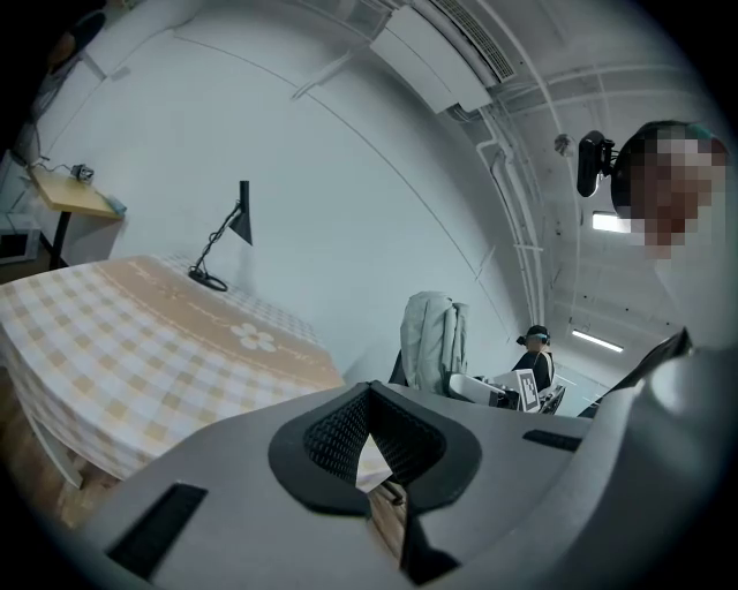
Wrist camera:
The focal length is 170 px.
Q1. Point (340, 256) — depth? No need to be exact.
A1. It's 121cm away.

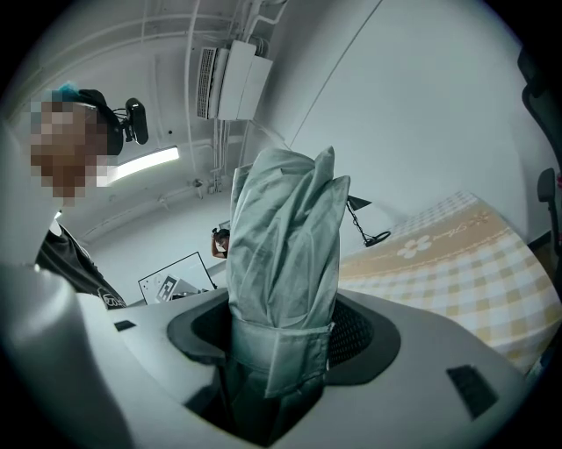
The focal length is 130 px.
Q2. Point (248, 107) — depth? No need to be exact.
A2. It's 139cm away.

